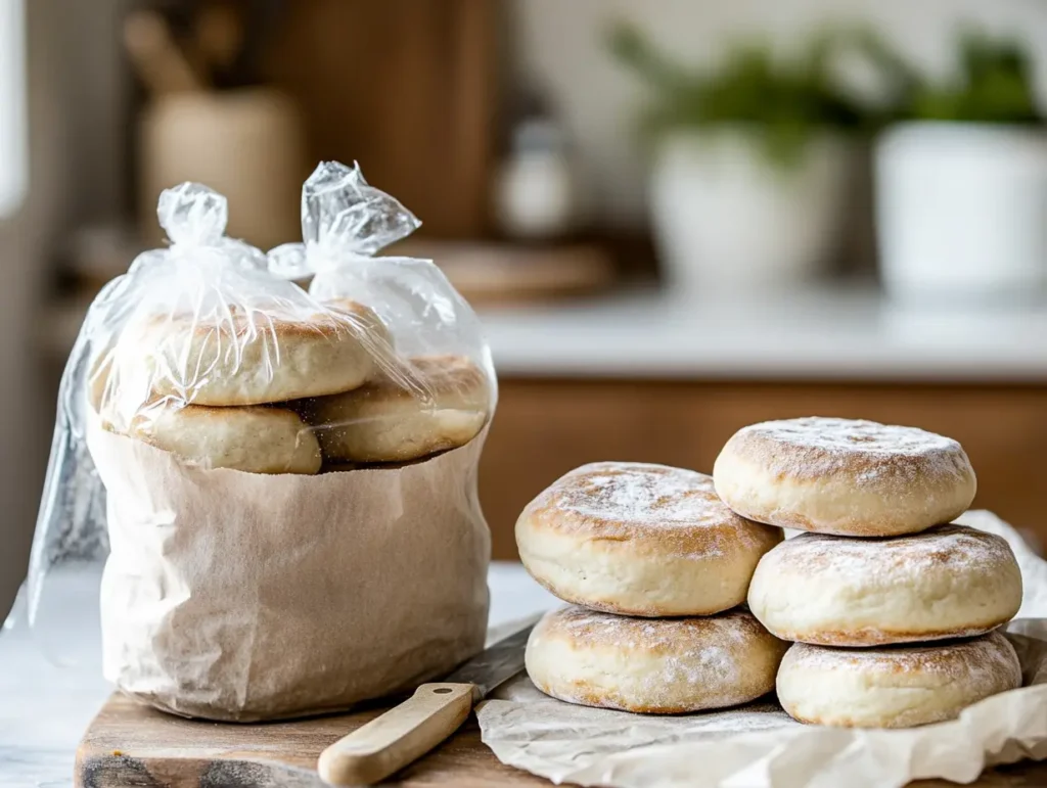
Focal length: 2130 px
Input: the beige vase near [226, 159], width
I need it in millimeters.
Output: The beige vase near [226, 159]: about 128 mm.
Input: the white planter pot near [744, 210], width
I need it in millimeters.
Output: The white planter pot near [744, 210]: about 144 mm.
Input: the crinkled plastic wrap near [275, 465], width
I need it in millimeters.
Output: The crinkled plastic wrap near [275, 465]: about 148 mm.
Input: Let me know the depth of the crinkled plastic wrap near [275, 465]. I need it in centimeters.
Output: Around 73.0 cm.
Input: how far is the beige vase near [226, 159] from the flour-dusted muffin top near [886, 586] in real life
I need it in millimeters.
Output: Somewhere around 973 mm.
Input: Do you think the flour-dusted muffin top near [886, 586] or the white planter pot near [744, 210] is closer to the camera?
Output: It's the flour-dusted muffin top.
